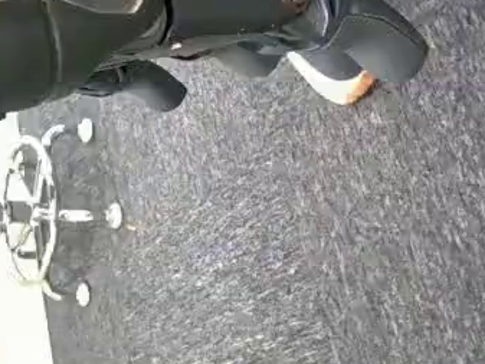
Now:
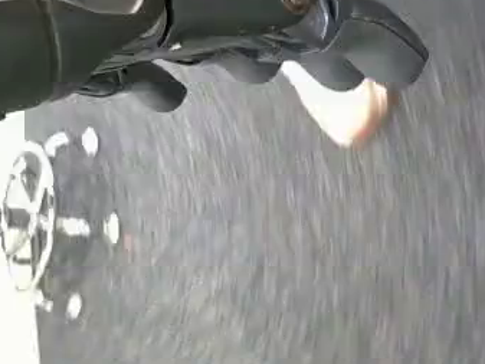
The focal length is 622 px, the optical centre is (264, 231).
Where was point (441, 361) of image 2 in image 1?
[452, 321]
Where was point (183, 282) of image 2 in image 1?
[189, 263]
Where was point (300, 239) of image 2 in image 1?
[304, 211]
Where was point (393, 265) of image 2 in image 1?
[399, 230]
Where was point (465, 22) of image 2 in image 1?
out of view
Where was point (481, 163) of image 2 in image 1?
[481, 121]
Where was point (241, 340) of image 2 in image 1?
[250, 316]
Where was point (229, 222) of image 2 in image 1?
[232, 200]
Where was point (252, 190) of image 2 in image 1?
[253, 166]
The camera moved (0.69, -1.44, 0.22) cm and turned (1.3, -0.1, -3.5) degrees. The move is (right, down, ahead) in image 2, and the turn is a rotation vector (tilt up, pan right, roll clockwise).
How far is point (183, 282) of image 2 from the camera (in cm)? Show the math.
In image 1: (189, 263)
Lens distortion: small
With the camera's turn undone = (189, 263) rotated by (-1.3, 0.1, 3.5) degrees = (188, 273)
Disparity in y = 273 − 282 = -9 px, too small to triangulate
Estimated depth ≈ 97.0 cm
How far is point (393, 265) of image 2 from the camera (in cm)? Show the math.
In image 1: (399, 230)
Lens distortion: small
With the camera's turn undone = (399, 230) rotated by (-1.3, 0.1, 3.5) degrees = (400, 252)
Disparity in y = 252 − 265 = -13 px
Pixels from centre = 252 − 231 = 21 px
Depth = (focal length × move down − pixels from centre × move ahead) ÷ disparity = (622 × (-1.44) − 21 × 0.22) ÷ (-13) = (-895.68 − 4.62) ÷ (-13) = -900.3 ÷ (-13) = 69.3 cm
